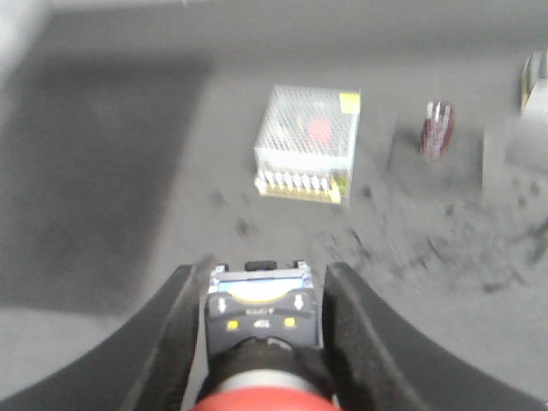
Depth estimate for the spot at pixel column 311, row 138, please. about 17.6 in
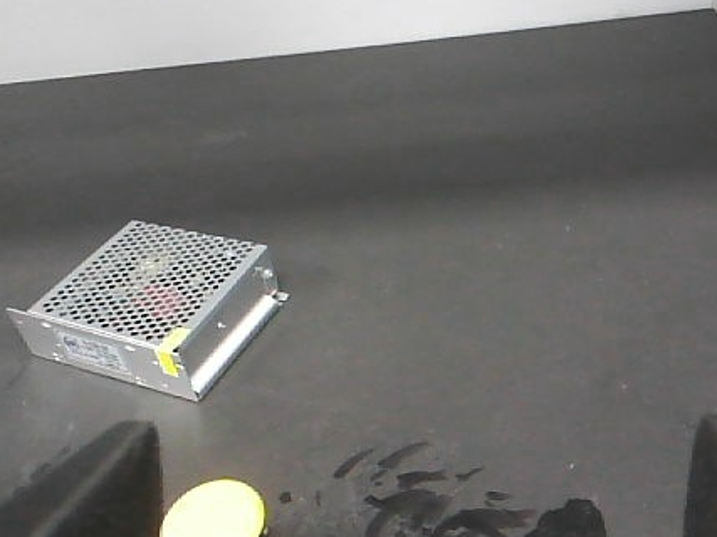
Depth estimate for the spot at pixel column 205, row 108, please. about 30.7 in
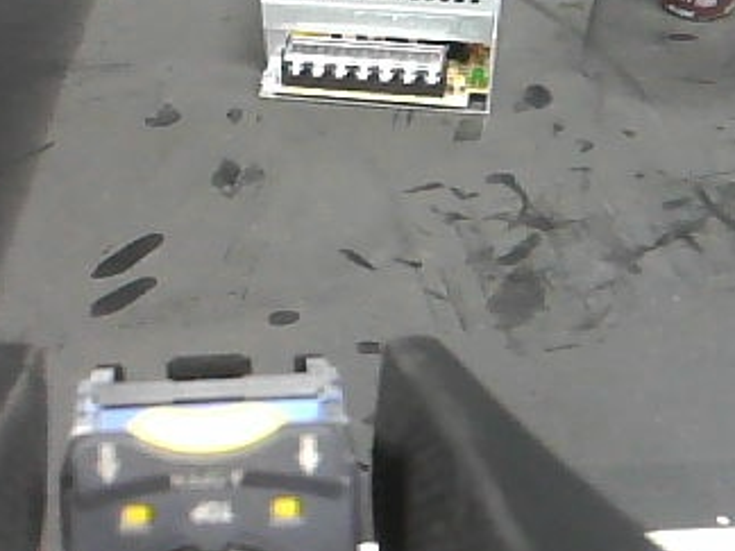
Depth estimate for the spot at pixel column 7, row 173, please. about 17.6 in
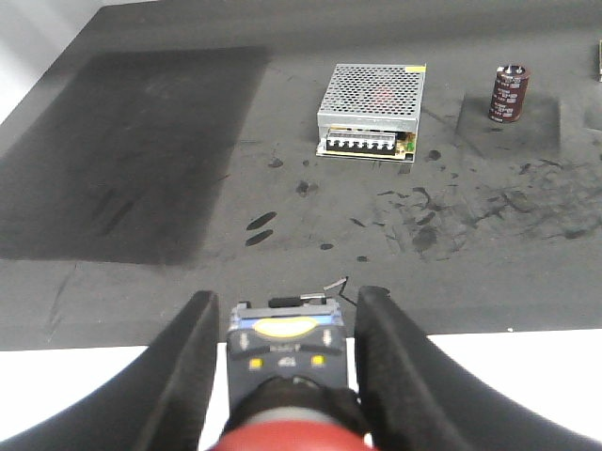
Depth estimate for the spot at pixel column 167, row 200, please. about 17.7 in
